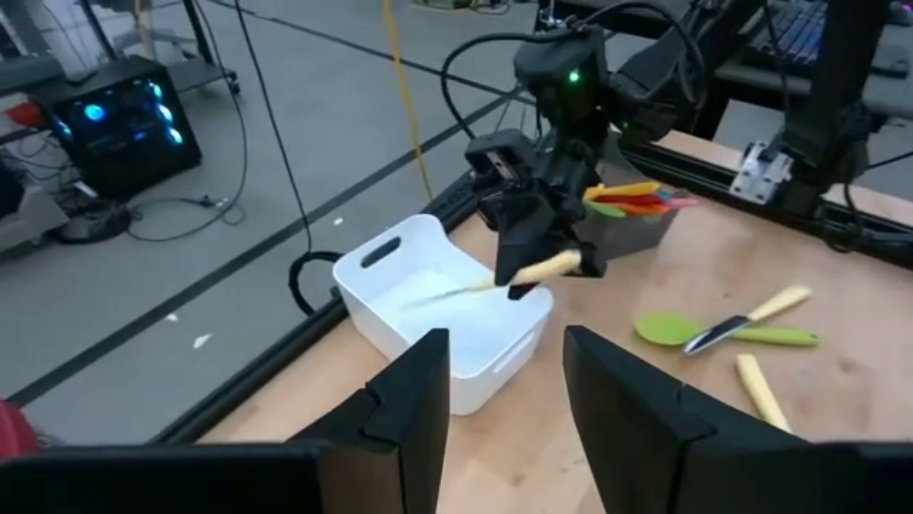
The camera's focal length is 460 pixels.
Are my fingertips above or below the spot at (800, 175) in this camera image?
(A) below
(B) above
A
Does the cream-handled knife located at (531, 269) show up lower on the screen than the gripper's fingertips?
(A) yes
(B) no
B
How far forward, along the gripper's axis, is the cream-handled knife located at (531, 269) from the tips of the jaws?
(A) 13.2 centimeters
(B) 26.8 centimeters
B
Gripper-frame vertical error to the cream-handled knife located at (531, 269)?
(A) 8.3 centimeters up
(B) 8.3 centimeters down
B
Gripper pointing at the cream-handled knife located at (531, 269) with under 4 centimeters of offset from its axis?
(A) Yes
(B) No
B
